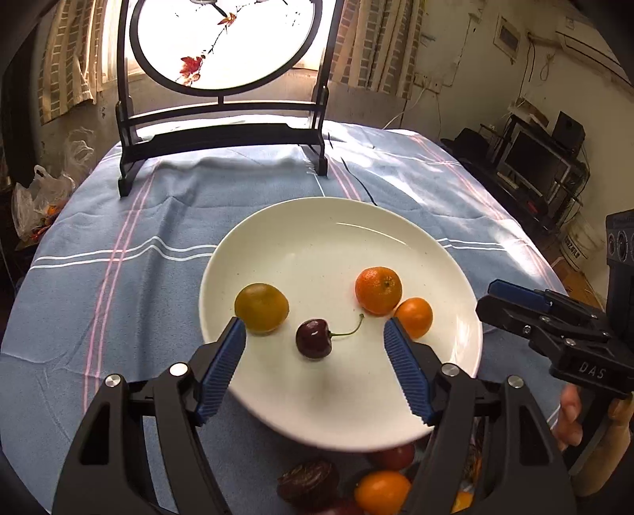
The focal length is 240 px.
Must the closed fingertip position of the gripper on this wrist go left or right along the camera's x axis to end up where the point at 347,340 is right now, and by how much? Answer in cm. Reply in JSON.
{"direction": "right", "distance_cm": 2.8}

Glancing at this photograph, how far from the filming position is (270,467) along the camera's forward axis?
120 millimetres

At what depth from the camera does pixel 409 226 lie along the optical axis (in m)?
0.271

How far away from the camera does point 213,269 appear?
0.190m

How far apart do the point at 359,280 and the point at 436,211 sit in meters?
0.264

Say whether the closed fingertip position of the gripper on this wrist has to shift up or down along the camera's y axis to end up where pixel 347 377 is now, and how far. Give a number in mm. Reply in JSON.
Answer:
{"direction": "down", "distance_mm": 57}

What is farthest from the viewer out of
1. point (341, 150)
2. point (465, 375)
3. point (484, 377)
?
point (341, 150)

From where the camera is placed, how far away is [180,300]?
19.7 centimetres

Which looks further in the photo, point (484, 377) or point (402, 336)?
point (484, 377)

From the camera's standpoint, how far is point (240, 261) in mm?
216

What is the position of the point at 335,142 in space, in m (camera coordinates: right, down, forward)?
(0.048, -0.266, 0.506)

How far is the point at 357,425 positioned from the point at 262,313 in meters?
0.106

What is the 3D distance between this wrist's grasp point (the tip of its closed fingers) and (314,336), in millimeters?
41

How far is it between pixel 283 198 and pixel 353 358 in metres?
0.238

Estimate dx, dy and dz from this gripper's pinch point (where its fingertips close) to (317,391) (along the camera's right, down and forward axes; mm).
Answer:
(3, 62, 31)

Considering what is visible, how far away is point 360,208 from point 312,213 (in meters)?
0.059

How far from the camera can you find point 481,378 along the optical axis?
0.181 meters

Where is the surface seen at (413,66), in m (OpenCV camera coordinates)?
(0.421, -0.824, 0.726)

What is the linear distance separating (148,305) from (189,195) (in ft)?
0.581

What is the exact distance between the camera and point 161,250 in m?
0.220

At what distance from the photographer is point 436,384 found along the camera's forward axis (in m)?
0.068

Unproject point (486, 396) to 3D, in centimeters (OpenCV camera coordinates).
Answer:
(6.0, 4.8, 6.0)

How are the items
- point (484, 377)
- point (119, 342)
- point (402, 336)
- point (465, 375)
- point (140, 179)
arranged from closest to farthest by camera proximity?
point (465, 375), point (402, 336), point (119, 342), point (484, 377), point (140, 179)

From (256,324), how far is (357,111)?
1153mm

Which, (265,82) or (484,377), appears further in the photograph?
(265,82)

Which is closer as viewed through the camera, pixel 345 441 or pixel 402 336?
pixel 402 336

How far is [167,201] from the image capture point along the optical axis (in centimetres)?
26.2
